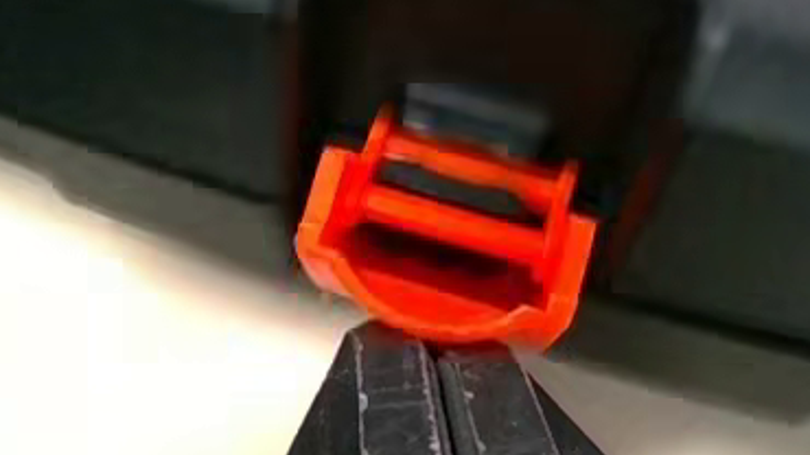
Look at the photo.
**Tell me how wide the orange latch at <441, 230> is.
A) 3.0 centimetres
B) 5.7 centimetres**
A) 3.0 centimetres

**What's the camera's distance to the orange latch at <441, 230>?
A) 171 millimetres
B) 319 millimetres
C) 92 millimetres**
C) 92 millimetres

